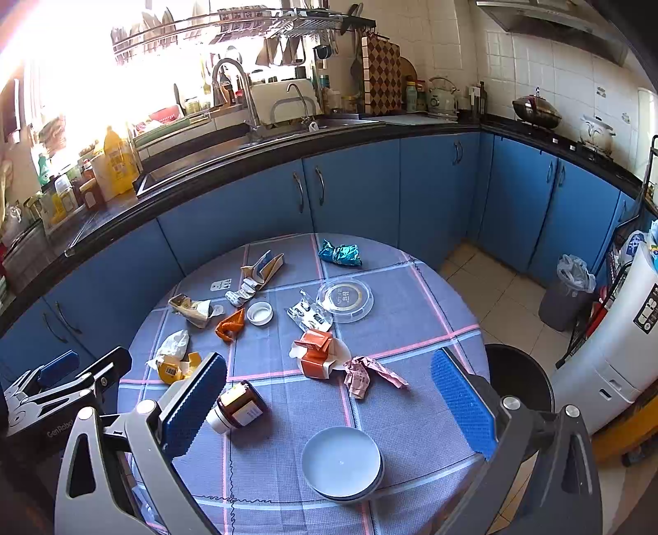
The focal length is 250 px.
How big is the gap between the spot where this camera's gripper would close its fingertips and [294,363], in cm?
21.0

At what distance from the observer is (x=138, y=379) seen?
0.988 feet

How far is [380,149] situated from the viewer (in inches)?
27.82

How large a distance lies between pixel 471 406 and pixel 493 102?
6.593ft

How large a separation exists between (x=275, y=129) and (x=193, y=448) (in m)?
1.09

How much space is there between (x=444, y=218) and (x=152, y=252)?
3.906 ft

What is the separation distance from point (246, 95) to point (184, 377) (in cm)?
95.4

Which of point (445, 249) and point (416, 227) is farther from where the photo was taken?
point (445, 249)

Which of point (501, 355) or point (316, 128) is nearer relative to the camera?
point (501, 355)

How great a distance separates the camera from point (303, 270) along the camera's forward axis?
462 mm

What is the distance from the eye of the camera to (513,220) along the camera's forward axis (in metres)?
1.10

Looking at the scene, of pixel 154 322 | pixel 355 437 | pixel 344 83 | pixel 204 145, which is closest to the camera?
pixel 355 437

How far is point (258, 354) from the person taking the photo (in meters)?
0.34

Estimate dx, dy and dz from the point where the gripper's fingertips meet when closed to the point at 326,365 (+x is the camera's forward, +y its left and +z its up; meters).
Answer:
(0.160, 0.004, -0.065)

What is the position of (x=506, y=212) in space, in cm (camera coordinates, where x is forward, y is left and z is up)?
(111.8, -98.6, 37.1)

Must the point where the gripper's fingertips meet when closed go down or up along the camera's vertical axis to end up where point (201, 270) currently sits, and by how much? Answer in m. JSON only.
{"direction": "up", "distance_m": 0.055}

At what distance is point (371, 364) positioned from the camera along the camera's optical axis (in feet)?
0.91

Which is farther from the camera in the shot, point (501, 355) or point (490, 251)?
point (490, 251)

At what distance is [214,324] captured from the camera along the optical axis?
38.4cm

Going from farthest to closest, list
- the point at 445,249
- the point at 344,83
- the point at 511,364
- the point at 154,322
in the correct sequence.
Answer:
the point at 445,249 > the point at 344,83 > the point at 154,322 > the point at 511,364

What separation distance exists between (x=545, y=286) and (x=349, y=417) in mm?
1476

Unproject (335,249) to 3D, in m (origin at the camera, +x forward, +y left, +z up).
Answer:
(0.457, -0.012, 0.055)

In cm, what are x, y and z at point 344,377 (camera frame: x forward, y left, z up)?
(29.7, -2.0, -12.2)

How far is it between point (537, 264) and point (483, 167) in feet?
2.07

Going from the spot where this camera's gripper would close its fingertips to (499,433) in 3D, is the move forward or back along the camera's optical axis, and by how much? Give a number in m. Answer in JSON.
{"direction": "back", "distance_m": 0.074}

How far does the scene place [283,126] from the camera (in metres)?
0.93

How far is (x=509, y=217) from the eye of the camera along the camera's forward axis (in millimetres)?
1113
